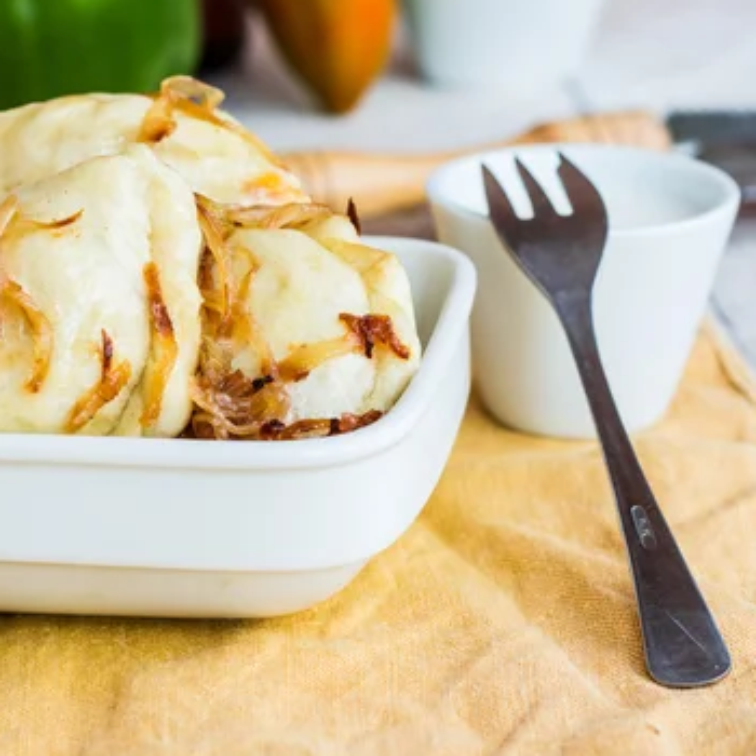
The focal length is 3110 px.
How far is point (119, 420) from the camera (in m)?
0.65
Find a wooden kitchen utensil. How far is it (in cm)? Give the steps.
Position in the image: (413, 169)
Edge pixels: (305, 186), (659, 122)
Apparent span = sqrt((659 - 305)^2 + (186 - 122)^2) = 360 px
Actual span ≈ 10.4 cm
Distance = focal length * actual span / apparent span = 3110 * 10.4 / 360 = 89.8 cm
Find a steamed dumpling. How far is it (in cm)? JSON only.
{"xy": [115, 130], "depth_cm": 71.5}
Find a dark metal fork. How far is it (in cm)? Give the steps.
Position in the image: (638, 508)
Edge pixels: (521, 163), (698, 685)
Apparent span = sqrt((698 - 521)^2 + (685 - 163)^2) = 551 px
Actual span ≈ 12.3 cm
Distance = focal length * actual span / apparent span = 3110 * 12.3 / 551 = 69.4 cm
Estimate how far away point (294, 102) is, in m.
1.09
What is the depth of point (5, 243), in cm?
65.6
